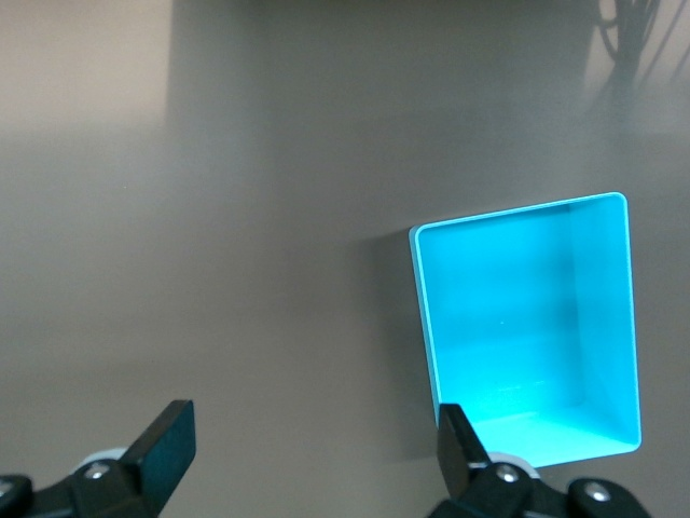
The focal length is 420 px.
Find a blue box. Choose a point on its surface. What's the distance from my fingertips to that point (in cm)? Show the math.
Where the fingertips would meet: pixel (320, 412), depth ~ 16.4 cm
Blue box: pixel (525, 288), depth ~ 55.5 cm
Ahead = object depth - fingertip depth = 55.5 - 16.4 = 39.1 cm
Right of the fingertips ~ 24.8 cm
Down from the fingertips ~ -2.2 cm
Distance = sqrt(ahead**2 + right**2 + down**2) = sqrt(39.1**2 + 24.8**2 + (-2.2)**2) = 46.4 cm
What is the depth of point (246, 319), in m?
0.547
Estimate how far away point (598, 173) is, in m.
0.535
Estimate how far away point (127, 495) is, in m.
0.098
